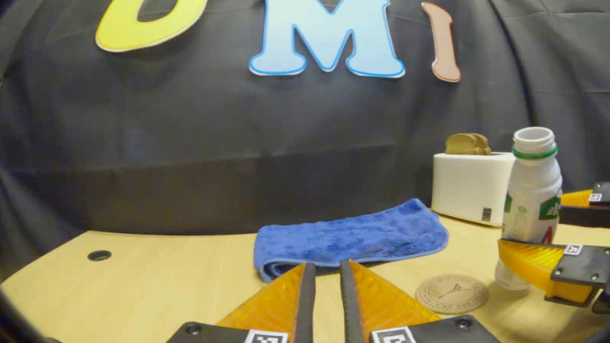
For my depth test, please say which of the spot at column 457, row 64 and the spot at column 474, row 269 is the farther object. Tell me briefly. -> Looks like the spot at column 457, row 64.
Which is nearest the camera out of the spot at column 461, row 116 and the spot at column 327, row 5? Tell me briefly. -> Closer: the spot at column 327, row 5
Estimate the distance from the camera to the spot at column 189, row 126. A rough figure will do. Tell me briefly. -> The spot at column 189, row 126 sits about 45 cm away.
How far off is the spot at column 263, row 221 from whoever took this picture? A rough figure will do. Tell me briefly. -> It's about 52 cm away.
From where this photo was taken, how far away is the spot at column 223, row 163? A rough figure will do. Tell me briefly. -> 48 cm.
